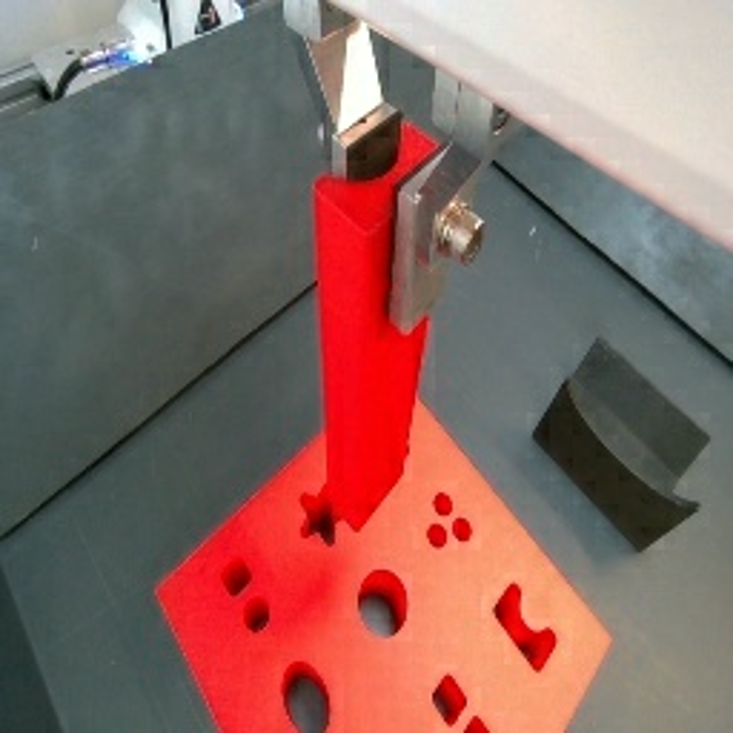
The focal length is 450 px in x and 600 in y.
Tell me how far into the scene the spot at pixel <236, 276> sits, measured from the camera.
approximately 0.43 metres
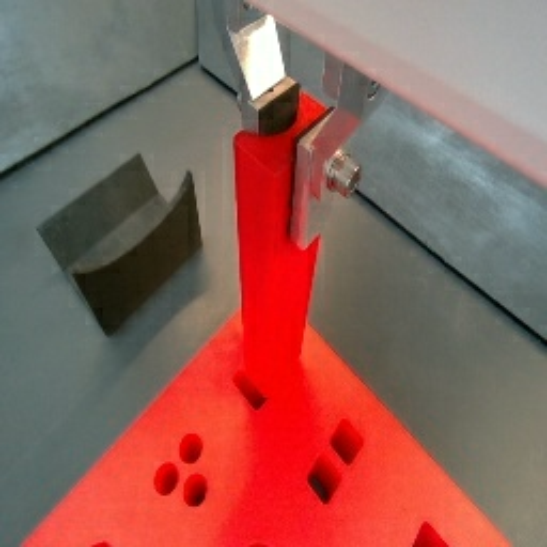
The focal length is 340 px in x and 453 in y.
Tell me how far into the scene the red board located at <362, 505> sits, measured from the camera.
approximately 0.21 metres
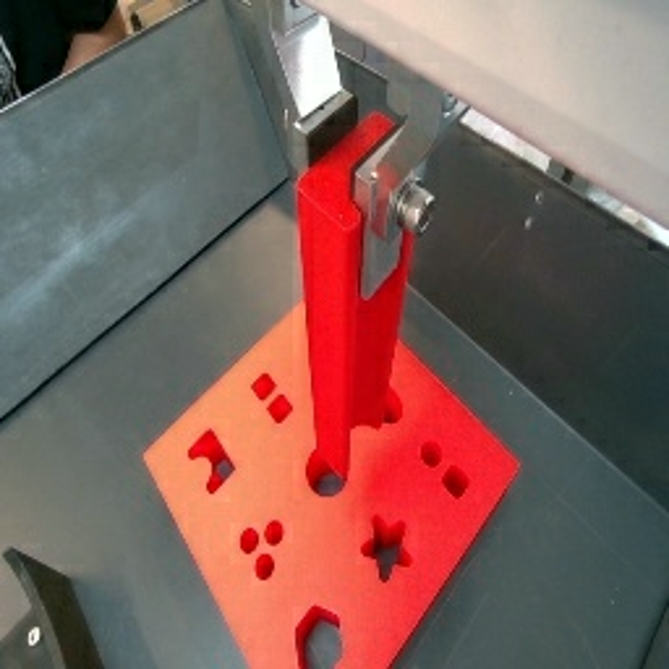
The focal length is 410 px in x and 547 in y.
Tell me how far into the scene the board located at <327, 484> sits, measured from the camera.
approximately 0.37 metres
